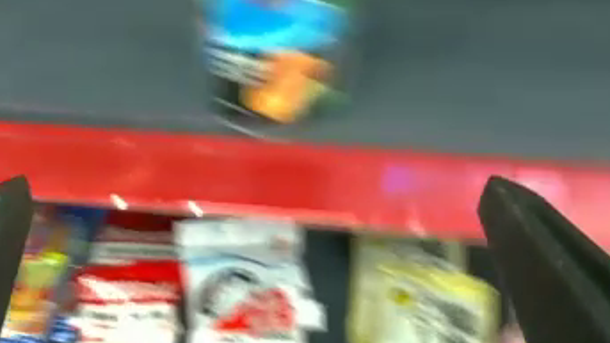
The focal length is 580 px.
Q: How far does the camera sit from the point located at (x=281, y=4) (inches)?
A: 9
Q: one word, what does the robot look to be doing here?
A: Reaching
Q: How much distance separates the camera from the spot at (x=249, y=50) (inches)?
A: 10
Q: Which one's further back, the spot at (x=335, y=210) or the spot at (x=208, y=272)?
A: spot at (x=208, y=272)
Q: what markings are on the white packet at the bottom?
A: It has blurry red and dark printing on a white background.
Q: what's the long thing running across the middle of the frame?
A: It's a shiny red horizontal bar or edge, probably the front of a shelf or drawer.
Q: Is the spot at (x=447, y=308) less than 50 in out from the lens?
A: Yes
